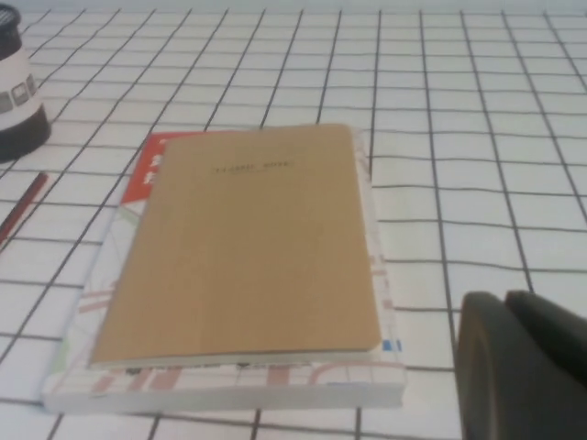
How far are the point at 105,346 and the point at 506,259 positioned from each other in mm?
241

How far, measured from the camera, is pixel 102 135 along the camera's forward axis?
1.629 ft

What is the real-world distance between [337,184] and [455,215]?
85 mm

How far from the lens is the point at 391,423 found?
0.859 feet

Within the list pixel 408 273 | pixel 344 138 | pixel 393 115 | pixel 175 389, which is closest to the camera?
pixel 175 389

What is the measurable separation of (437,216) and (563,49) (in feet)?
1.101

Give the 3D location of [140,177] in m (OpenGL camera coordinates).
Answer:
(-0.108, 0.036, -0.411)

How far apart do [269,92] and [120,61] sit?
19.3cm

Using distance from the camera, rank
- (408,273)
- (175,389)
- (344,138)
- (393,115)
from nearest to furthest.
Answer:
1. (175,389)
2. (408,273)
3. (344,138)
4. (393,115)

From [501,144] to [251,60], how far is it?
0.288 meters

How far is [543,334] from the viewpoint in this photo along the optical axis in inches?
3.38

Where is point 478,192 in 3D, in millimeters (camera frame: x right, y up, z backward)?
(139, 25, -404)

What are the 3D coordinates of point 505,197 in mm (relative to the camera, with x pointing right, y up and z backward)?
(156, 21, -397)

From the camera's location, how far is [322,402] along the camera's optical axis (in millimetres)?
267

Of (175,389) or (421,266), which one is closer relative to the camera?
(175,389)

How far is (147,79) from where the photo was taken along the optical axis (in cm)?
58.6

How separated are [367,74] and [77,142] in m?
0.289

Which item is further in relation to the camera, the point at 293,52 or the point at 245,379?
the point at 293,52

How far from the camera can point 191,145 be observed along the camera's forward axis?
0.429 m

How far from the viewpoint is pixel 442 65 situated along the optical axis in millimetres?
576

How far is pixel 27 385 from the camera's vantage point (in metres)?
0.290

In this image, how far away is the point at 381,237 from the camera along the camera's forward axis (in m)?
0.369

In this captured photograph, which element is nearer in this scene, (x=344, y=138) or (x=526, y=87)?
(x=344, y=138)
